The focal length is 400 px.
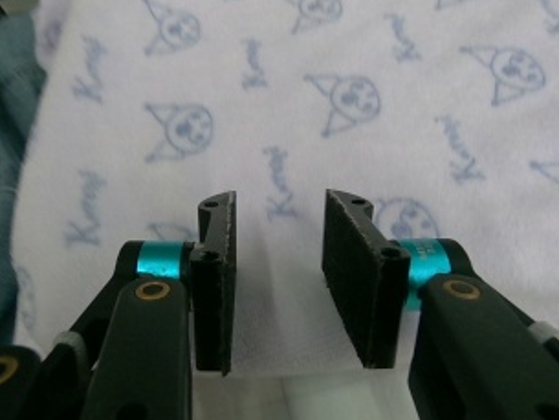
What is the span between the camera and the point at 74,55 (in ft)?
0.573

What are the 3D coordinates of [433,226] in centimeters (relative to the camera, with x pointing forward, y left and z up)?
(14.1, -5.2, -0.6)

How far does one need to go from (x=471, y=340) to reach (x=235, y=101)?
0.140 metres

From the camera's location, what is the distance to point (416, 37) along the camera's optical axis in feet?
0.605

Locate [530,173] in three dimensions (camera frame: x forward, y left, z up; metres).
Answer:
(0.150, -0.088, 0.013)

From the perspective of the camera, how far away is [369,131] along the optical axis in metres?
0.168

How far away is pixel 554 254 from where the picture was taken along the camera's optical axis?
0.427ft

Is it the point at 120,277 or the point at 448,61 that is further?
the point at 448,61

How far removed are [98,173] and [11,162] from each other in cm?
11.0

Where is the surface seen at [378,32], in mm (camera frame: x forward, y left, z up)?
(185, -44, 81)

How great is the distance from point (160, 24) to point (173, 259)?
5.71 inches

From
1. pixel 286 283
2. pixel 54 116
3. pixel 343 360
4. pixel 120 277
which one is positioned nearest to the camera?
pixel 120 277

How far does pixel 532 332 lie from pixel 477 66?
14.4 centimetres

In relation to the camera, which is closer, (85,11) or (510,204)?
(510,204)

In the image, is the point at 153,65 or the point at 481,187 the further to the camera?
the point at 153,65

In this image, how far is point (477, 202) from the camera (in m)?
0.144

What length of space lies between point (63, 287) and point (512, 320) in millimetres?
129

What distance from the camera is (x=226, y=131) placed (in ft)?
0.554

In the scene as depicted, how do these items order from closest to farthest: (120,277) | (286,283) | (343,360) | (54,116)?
(120,277) → (343,360) → (286,283) → (54,116)

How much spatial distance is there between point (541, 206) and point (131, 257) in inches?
5.22

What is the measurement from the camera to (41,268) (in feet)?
0.445

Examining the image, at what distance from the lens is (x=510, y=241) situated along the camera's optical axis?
0.437ft

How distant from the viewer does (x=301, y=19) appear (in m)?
0.187
